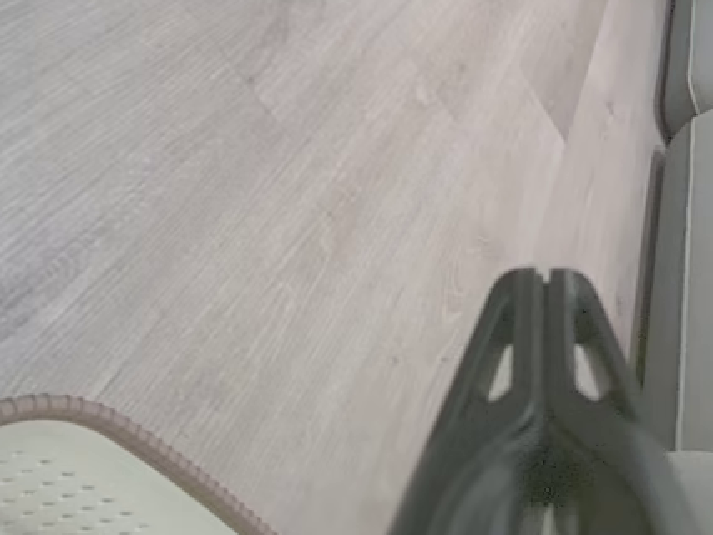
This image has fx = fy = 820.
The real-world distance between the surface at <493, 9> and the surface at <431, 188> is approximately 499 millimetres.
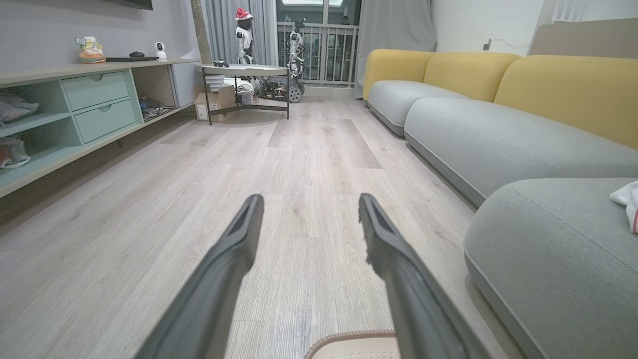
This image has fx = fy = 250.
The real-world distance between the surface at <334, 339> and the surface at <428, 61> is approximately 3035 millimetres.
